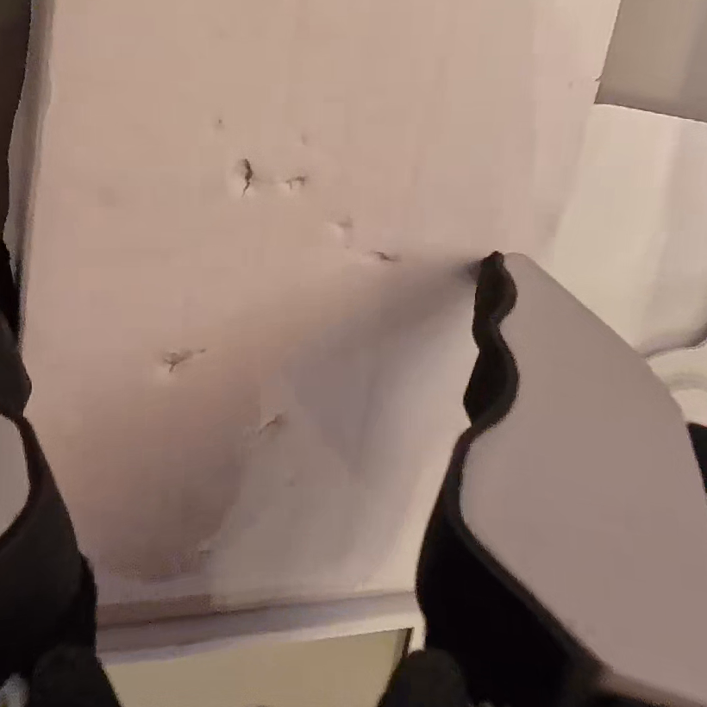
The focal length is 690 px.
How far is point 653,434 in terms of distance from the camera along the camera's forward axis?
0.09 m

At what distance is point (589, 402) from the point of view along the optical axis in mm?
95

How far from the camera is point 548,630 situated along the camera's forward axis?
0.226ft

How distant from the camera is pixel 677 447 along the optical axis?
0.296ft

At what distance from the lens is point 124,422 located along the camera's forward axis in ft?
0.39

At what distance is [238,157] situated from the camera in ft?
0.36

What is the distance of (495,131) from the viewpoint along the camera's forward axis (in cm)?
13.3

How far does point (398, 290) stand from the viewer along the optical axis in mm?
135

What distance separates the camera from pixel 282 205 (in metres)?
0.12
